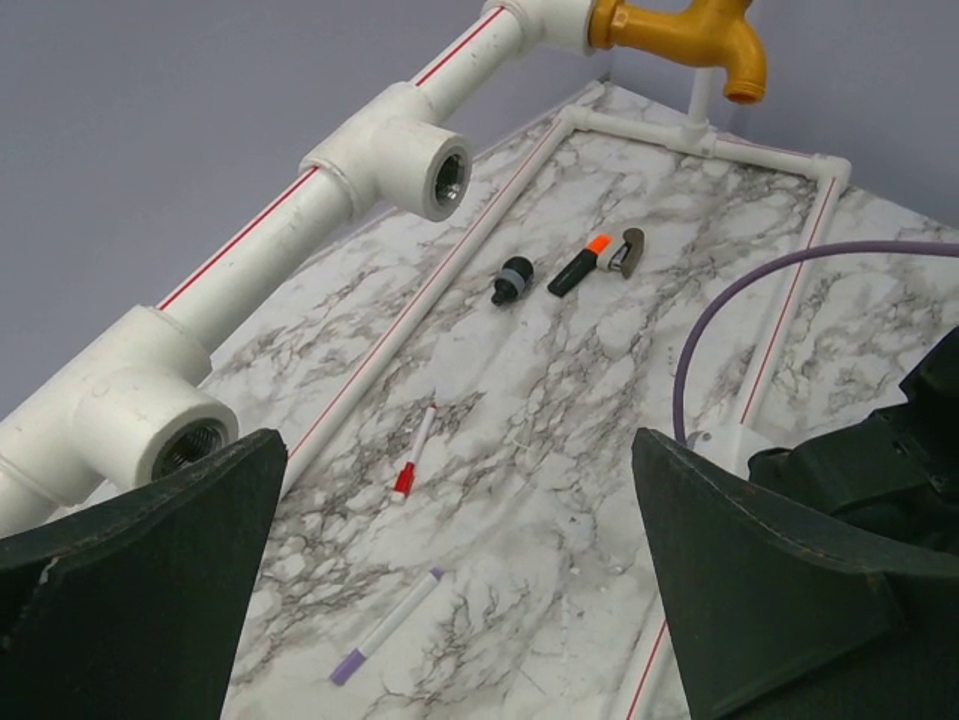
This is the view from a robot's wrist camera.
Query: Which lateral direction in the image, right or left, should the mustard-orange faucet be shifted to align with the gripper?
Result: left
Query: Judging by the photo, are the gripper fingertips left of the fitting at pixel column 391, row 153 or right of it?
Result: right
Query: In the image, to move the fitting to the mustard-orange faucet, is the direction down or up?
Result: up
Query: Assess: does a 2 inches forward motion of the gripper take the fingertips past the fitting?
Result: no
